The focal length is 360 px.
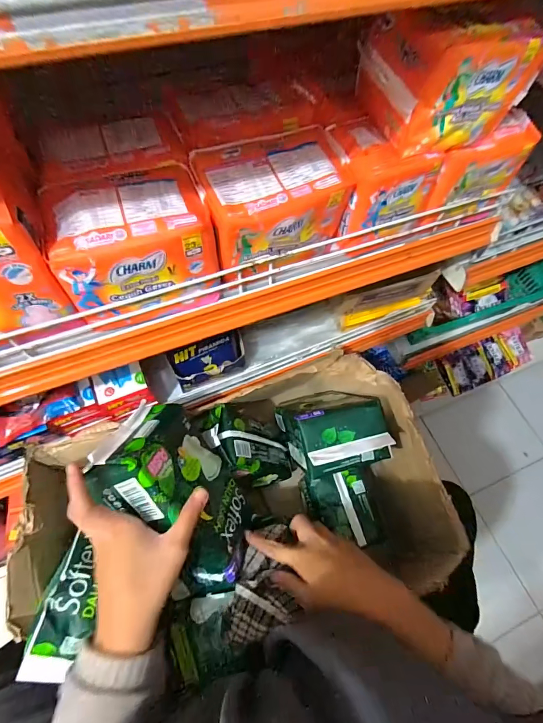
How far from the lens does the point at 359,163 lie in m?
0.330

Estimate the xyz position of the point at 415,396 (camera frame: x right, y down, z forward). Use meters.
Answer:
(0.398, 0.097, 0.993)

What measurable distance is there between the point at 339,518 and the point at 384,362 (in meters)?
0.529

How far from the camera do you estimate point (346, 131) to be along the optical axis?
1.138ft

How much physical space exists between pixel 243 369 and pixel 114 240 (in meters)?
0.286

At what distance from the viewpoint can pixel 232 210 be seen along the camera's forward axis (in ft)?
0.978

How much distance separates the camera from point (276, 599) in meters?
0.362

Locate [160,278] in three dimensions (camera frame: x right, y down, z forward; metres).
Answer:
(-0.095, -0.071, 0.316)

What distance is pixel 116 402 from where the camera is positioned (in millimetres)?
464

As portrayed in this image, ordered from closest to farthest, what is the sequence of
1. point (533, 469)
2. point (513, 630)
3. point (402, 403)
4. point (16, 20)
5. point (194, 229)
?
point (16, 20), point (194, 229), point (402, 403), point (513, 630), point (533, 469)

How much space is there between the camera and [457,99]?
29.6 cm

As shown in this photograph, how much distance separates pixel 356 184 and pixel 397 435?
326 mm

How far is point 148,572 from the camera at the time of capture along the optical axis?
301 millimetres

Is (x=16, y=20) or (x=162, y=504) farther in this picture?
(x=162, y=504)

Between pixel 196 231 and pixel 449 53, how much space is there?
228 millimetres

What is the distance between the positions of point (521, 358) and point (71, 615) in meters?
1.198

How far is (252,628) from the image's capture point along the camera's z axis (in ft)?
1.131

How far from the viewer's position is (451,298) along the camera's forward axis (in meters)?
0.802

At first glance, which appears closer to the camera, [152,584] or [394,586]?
[152,584]

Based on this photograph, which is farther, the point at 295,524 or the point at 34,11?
the point at 295,524

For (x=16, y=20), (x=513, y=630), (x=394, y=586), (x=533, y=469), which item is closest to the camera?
(x=16, y=20)

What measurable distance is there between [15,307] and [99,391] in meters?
0.184

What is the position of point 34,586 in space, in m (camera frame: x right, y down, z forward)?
(-0.250, 0.238, 0.378)
